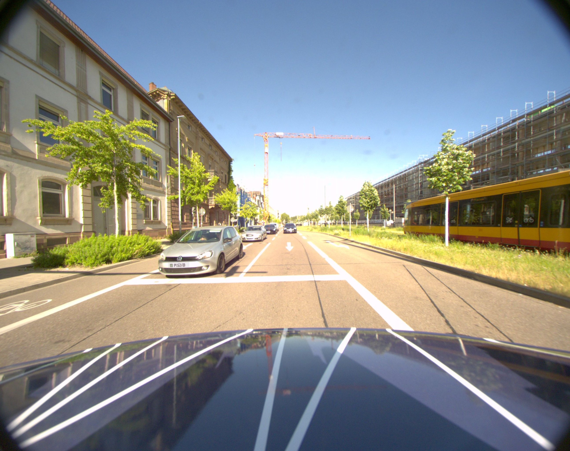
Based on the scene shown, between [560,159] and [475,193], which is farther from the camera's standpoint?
[560,159]

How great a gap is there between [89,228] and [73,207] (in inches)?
56.7

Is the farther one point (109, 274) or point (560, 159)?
point (560, 159)

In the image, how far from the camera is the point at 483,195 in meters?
10.6

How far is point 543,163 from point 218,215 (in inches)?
2338

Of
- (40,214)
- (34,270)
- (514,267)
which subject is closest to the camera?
(514,267)

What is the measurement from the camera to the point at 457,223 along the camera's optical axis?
12.5m

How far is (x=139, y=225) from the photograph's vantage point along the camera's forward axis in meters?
16.4

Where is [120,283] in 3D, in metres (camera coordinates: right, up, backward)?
(-4.90, -1.63, -5.91)

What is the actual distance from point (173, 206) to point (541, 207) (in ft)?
83.8

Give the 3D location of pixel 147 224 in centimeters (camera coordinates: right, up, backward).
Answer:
(-1196, 27, -1730)

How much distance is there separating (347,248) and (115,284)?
33.0ft

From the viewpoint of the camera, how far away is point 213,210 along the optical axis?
31968 mm

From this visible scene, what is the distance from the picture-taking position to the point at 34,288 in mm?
5277

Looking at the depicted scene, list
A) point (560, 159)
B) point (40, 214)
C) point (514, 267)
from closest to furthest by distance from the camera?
point (514, 267)
point (40, 214)
point (560, 159)

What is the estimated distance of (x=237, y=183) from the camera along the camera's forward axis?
41.3m

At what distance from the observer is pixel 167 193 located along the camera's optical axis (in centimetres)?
1993

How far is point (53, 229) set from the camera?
10.4 m

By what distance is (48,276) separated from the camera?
6.39m

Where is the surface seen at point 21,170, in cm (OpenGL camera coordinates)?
(-1212, 260, -918)

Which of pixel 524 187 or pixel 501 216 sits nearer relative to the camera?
pixel 524 187

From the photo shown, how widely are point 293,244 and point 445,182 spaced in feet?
30.2

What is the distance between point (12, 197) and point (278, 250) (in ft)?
40.4
